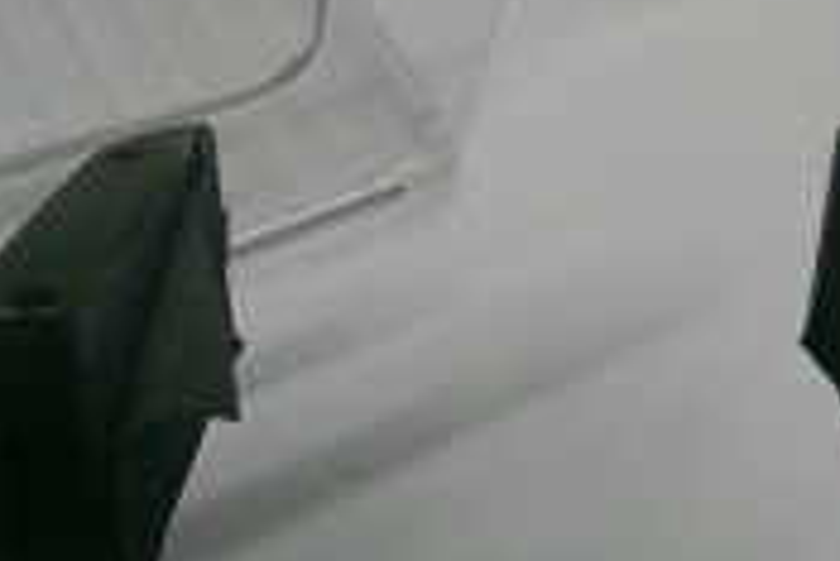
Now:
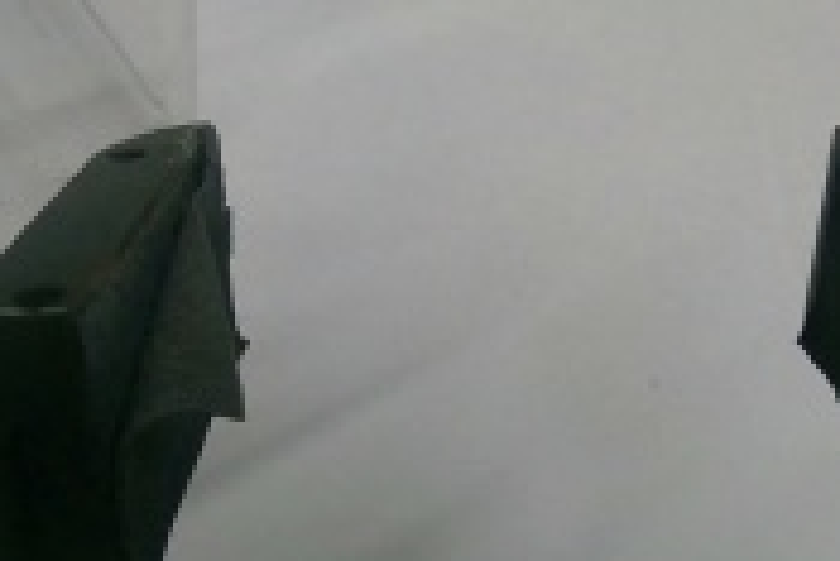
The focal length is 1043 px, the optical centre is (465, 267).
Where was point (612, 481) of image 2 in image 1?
[823, 441]
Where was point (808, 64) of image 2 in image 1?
out of view
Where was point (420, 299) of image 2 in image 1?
[651, 274]
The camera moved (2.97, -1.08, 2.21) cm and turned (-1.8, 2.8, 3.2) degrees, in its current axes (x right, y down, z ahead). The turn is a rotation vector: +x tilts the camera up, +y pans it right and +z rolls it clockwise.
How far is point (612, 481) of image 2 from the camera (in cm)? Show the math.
Match in image 1: (823, 441)
Lens distortion: small
Without the rotation = (823, 441) rotated by (1.8, -2.8, -3.2) degrees = (774, 387)
Disparity in x = 774 − 612 = 162 px
Pixels from centre = 774 − 465 = 309 px
Depth = (focal length × move right − pixels from centre × move ahead) / disparity = (1043 × 2.97 − 309 × 2.21) / 162 = (3097.71 − 682.89) / 162 = 2414.82 / 162 = 14.9 cm
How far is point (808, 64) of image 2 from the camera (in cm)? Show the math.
Match in image 1: out of view, so can't triangulate
Estimated depth ≈ 20.3 cm
